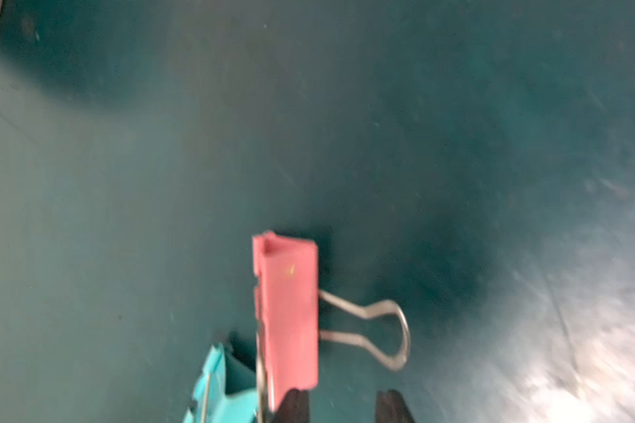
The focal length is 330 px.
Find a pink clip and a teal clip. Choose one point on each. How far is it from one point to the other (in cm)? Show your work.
Pink clip: at (283, 256), depth: about 11.4 cm
Teal clip: at (231, 397), depth: about 13.3 cm
Difference across the image: about 6.0 cm
Depth difference = 13.3 - 11.4 = 1.9 cm
Total distance = sqrt(difference across the image^2 + depth difference^2) = sqrt(6.0^2 + 1.9^2) = 6.3 cm
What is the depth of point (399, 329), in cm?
11.9
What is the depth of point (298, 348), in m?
0.120
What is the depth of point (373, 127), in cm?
11.1
